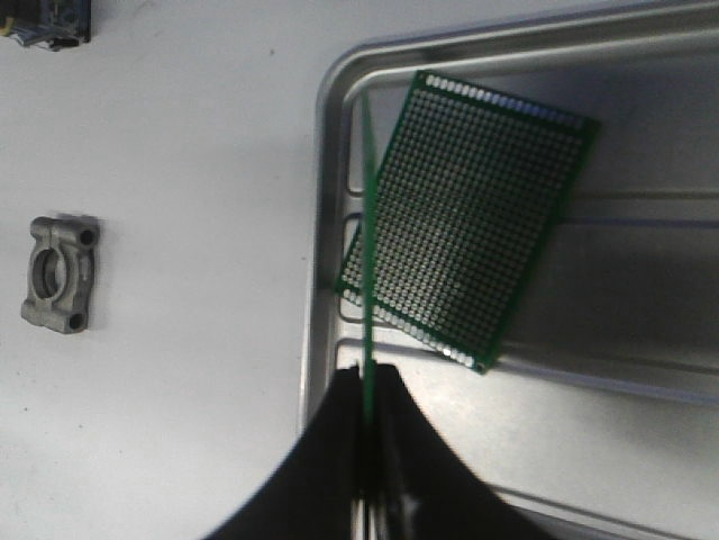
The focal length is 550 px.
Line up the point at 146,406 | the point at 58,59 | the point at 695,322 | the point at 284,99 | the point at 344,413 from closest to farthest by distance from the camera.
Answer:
the point at 344,413
the point at 695,322
the point at 284,99
the point at 146,406
the point at 58,59

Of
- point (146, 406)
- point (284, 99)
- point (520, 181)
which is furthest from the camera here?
point (146, 406)

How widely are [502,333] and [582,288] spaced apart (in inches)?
1.03

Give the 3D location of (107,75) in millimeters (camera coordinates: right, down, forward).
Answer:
(-118, -86, 264)

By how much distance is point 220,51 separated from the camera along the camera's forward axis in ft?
0.75

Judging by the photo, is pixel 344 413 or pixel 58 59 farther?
pixel 58 59

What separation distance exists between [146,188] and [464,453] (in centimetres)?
17.6

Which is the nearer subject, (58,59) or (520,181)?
(520,181)

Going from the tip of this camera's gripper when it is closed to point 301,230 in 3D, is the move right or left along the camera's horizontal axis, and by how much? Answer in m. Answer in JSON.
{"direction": "left", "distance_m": 0.024}

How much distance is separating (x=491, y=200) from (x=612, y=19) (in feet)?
0.19

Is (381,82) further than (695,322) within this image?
Yes

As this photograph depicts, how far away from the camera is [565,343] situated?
160 millimetres

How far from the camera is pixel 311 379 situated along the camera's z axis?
20.0 centimetres

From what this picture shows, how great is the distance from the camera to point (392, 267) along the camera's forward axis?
0.19 m

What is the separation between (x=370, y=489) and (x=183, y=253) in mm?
164

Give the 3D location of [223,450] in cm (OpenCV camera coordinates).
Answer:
(-5.5, 7.9, 22.9)

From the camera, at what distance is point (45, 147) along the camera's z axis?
28.9 centimetres

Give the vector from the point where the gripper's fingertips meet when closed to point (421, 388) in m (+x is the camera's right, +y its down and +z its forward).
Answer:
(0.019, 0.011, 0.066)

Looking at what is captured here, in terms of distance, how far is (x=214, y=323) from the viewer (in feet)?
0.76

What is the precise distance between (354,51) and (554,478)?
0.484 feet

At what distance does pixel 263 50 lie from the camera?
0.22m

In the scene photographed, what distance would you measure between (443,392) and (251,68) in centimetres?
14.4

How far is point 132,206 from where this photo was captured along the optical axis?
25.6 centimetres

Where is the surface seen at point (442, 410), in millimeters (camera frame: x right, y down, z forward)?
(28, 49, 179)

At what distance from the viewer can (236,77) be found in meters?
0.22

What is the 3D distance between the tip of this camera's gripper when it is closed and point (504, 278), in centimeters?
7.0

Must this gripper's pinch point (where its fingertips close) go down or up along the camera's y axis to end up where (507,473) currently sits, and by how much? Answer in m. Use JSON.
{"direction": "down", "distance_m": 0.033}
